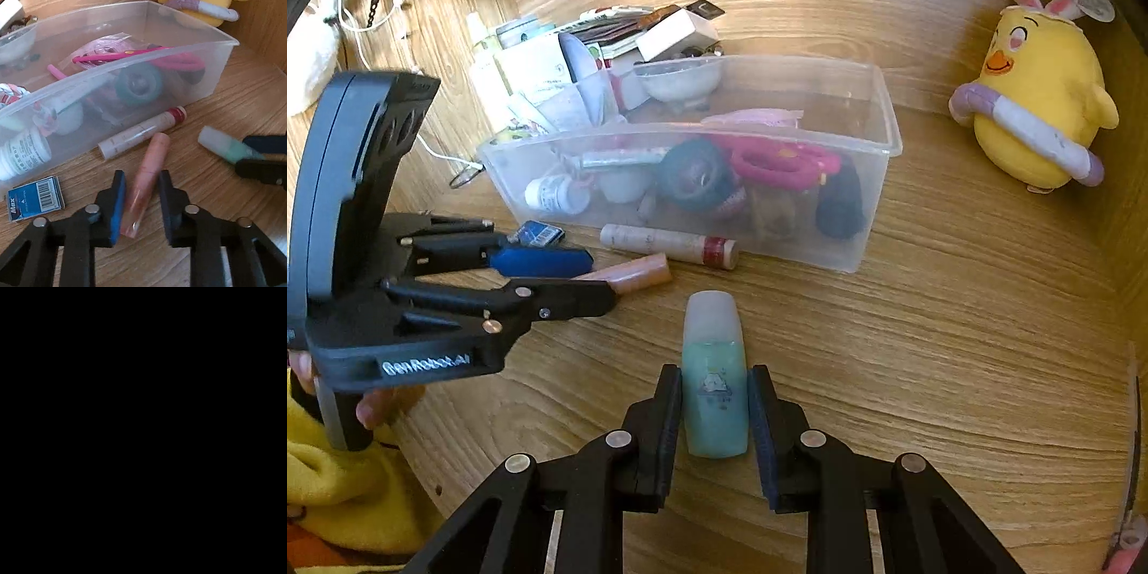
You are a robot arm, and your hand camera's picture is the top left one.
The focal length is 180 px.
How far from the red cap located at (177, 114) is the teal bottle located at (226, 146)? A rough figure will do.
About 0.05 m.

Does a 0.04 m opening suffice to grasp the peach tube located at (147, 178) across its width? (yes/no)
Yes.

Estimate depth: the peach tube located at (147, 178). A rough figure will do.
About 0.12 m.

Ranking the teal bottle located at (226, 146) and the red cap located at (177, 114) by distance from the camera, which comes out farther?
The red cap.

